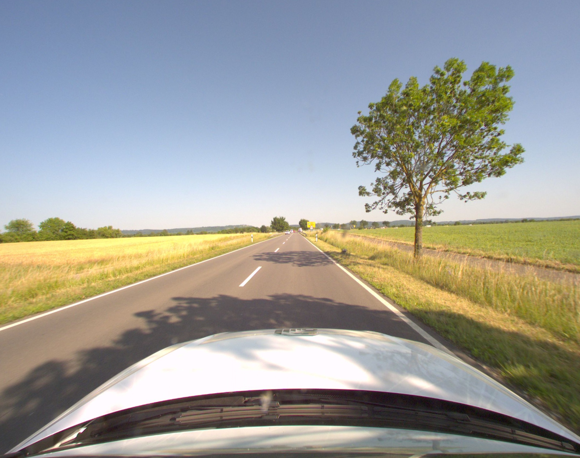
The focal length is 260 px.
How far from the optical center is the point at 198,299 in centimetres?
600

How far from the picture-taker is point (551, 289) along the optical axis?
5.74m

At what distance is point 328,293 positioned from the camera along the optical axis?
20.8ft

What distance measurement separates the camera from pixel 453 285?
7099 mm

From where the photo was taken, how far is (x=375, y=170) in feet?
39.2

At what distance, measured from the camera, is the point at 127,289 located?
23.8ft

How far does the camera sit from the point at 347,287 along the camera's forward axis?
6906 mm

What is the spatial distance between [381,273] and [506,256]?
7906mm

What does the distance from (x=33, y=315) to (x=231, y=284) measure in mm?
4128

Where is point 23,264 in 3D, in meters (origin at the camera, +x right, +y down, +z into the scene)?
(-15.45, 2.02, 15.37)

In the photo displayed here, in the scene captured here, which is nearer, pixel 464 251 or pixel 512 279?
pixel 512 279

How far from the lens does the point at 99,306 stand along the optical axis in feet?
18.4

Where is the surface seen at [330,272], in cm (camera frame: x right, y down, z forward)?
(147, 154, 948)

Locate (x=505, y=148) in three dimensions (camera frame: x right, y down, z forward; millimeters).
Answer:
(6577, -2437, 7958)

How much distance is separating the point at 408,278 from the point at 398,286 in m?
2.09

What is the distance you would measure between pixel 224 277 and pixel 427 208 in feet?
24.6

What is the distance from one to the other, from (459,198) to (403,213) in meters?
5.23

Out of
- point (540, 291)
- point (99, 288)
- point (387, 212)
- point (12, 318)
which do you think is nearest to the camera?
point (12, 318)

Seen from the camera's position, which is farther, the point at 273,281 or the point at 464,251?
the point at 464,251

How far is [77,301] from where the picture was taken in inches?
242

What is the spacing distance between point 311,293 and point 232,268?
216 inches

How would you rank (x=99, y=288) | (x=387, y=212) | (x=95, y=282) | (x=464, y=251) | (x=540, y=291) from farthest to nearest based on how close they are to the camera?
(x=464, y=251)
(x=387, y=212)
(x=95, y=282)
(x=99, y=288)
(x=540, y=291)
